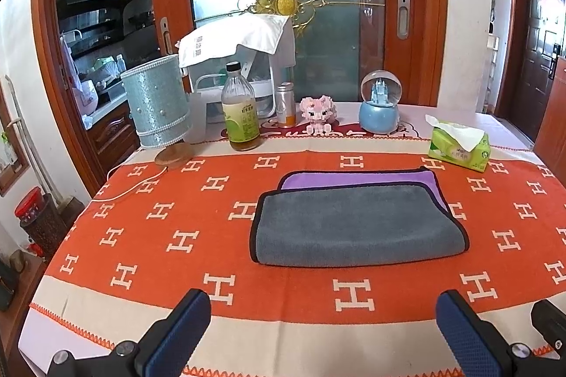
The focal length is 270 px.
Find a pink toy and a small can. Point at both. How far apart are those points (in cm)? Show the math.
Pink toy: pixel (320, 111), depth ≈ 60.6 cm
Small can: pixel (284, 97), depth ≈ 61.4 cm
Gap in the image plane ≈ 10.0 cm
Depth gap = 61.4 − 60.6 = 0.8 cm
Distance = √(gap in the image plane² + depth gap²) = √(10.0² + 0.8²) = 10.0 cm
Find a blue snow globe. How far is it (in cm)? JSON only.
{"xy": [381, 89], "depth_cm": 57.2}
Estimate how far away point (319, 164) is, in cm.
52.8
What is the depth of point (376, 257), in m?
0.34
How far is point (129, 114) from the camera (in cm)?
136.4
